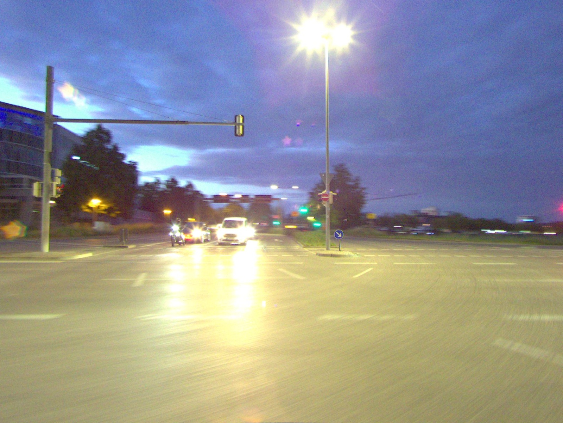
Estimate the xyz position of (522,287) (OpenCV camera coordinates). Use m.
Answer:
(5.71, 1.73, 8.12)

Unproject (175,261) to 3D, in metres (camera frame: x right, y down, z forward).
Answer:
(-3.94, 1.79, 12.89)

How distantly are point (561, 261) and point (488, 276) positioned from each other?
617cm

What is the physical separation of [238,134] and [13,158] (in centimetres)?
4275

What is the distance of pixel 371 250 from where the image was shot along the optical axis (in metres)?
18.1

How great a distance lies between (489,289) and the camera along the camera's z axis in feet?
25.8

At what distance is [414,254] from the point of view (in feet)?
53.2

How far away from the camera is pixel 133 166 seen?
145 ft

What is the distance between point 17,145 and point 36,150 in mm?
2334

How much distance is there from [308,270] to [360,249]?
907 cm

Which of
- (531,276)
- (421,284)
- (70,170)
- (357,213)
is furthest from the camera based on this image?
(357,213)

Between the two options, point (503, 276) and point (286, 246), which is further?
point (286, 246)

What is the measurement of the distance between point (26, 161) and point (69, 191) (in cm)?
997

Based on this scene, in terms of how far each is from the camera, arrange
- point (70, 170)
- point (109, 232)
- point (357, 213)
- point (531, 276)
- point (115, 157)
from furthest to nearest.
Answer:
point (357, 213) → point (115, 157) → point (70, 170) → point (109, 232) → point (531, 276)

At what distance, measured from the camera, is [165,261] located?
13268mm

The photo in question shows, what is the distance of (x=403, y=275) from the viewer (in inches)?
385

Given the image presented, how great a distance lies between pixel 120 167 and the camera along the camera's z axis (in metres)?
42.7

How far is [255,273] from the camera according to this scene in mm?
10341

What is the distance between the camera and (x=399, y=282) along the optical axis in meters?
8.80

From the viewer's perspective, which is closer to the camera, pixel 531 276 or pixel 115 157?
pixel 531 276

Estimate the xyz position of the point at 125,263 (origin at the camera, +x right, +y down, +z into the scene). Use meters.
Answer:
(-5.52, 1.78, 12.34)

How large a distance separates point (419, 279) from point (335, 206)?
4678cm

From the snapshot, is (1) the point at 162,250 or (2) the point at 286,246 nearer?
(1) the point at 162,250
